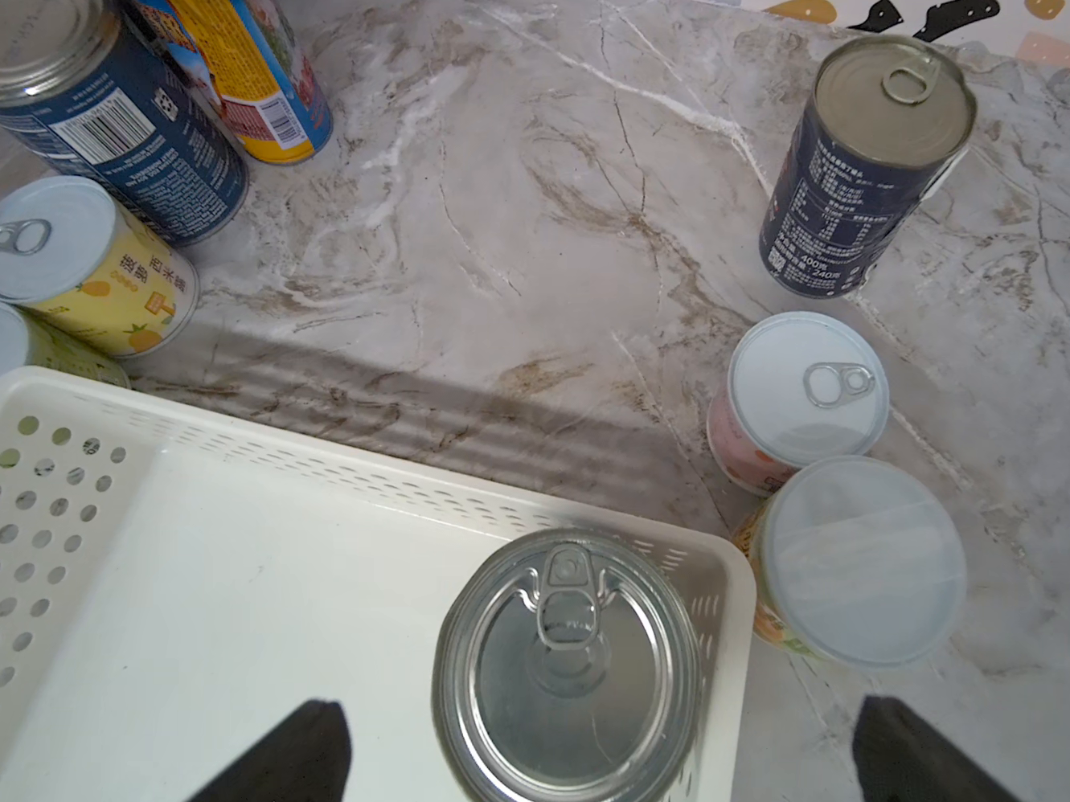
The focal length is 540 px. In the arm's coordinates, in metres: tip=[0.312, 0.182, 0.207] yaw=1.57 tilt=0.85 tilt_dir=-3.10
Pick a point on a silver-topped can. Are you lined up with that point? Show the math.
Silver-topped can: at (564, 664)
Going straight down, the gripper lands at: (619, 695)
Offset right in the picture ≈ -0.017 m
Offset up in the picture ≈ 0.009 m
Picture right, in the arm's axes = (cos(yaw), sin(yaw)) = (cos(1.57), sin(1.57)) = (0.001, 1.000)
Picture up, in the arm's axes = (-sin(yaw), cos(yaw)) = (-1.000, 0.001)
Move = offset right × picture right + offset up × picture up = -0.017 × (0.001, 1.000) + 0.009 × (-1.000, 0.001) = (-0.009, -0.017) m
Goal = tip + move = (0.312, 0.182) + (-0.009, -0.017) = (0.303, 0.165) m
Distance to move = √((-0.009)² + (-0.017)²) = 0.019 m
Lined up (within 0.02 m)? 0.019 < 0.02, so yes
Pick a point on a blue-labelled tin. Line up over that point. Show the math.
Blue-labelled tin: at (886, 121)
Going straight down, the gripper lands at: (619, 695)
Offset right in the picture ≈ 0.122 m
Offset up in the picture ≈ 0.223 m
Picture right, in the arm's axes = (cos(yaw), sin(yaw)) = (cos(1.57), sin(1.57)) = (0.001, 1.000)
Picture up, in the arm's axes = (-sin(yaw), cos(yaw)) = (-1.000, 0.001)
Move = offset right × picture right + offset up × picture up = 0.122 × (0.001, 1.000) + 0.223 × (-1.000, 0.001) = (-0.223, 0.122) m
Goal = tip + move = (0.312, 0.182) + (-0.223, 0.122) = (0.089, 0.304) m
Distance to move = √((-0.223)² + 0.122²) = 0.254 m
Lined up before the move (within 0.02 m)? 0.254 ≥ 0.02, so no
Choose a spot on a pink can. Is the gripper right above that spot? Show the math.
Pink can: at (801, 406)
Going straight down, the gripper lands at: (619, 695)
Offset right in the picture ≈ 0.084 m
Offset up in the picture ≈ 0.113 m
Picture right, in the arm's axes = (cos(yaw), sin(yaw)) = (cos(1.57), sin(1.57)) = (0.001, 1.000)
Picture up, in the arm's axes = (-sin(yaw), cos(yaw)) = (-1.000, 0.001)
Move = offset right × picture right + offset up × picture up = 0.084 × (0.001, 1.000) + 0.113 × (-1.000, 0.001) = (-0.113, 0.084) m
Goal = tip + move = (0.312, 0.182) + (-0.113, 0.084) = (0.199, 0.266) m
Distance to move = √((-0.113)² + 0.084²) = 0.141 m
Lined up (within 0.02 m)? 0.141 ≥ 0.02, so no
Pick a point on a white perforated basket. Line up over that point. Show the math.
White perforated basket: at (206, 570)
Going straight down, the gripper lands at: (619, 695)
Offset right in the picture ≈ -0.222 m
Offset up in the picture ≈ 0.047 m
Picture right, in the arm's axes = (cos(yaw), sin(yaw)) = (cos(1.57), sin(1.57)) = (0.001, 1.000)
Picture up, in the arm's axes = (-sin(yaw), cos(yaw)) = (-1.000, 0.001)
Move = offset right × picture right + offset up × picture up = -0.222 × (0.001, 1.000) + 0.047 × (-1.000, 0.001) = (-0.047, -0.222) m
Goal = tip + move = (0.312, 0.182) + (-0.047, -0.222) = (0.265, -0.040) m
Distance to move = √((-0.047)² + (-0.222)²) = 0.227 m
Lined up before the move (within 0.02 m)? 0.227 ≥ 0.02, so no
